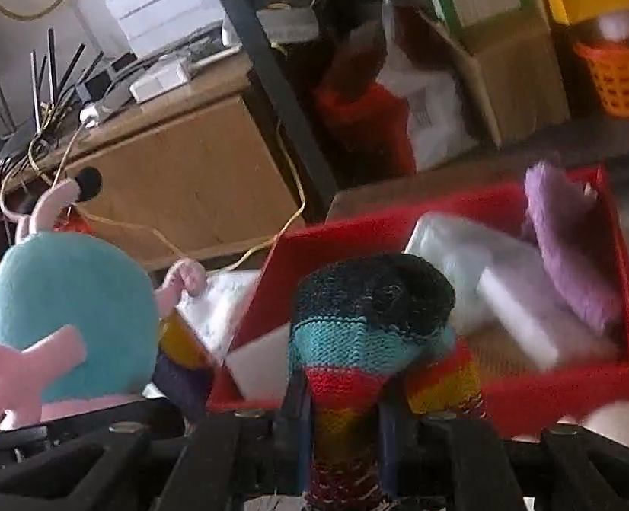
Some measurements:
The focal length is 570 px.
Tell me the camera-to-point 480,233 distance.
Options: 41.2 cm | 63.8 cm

41.2 cm

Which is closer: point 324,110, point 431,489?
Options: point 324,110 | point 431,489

point 431,489

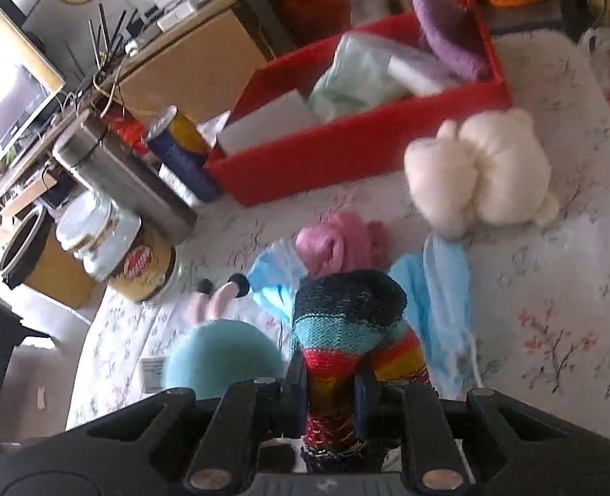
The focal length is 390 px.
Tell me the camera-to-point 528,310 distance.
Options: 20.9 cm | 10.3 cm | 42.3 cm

20.9 cm

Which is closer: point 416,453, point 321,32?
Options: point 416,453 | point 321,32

point 416,453

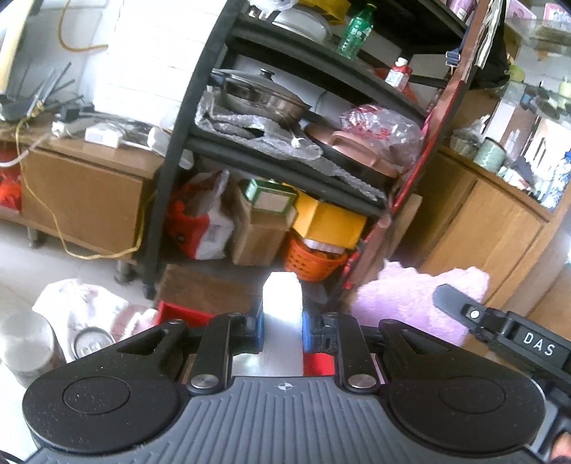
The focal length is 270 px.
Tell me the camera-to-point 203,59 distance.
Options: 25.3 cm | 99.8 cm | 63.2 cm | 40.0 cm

40.0 cm

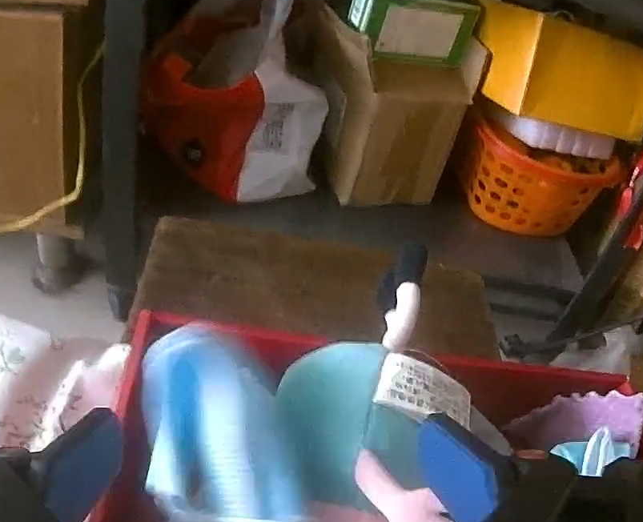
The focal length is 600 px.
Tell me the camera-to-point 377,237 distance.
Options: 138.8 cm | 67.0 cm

67.0 cm

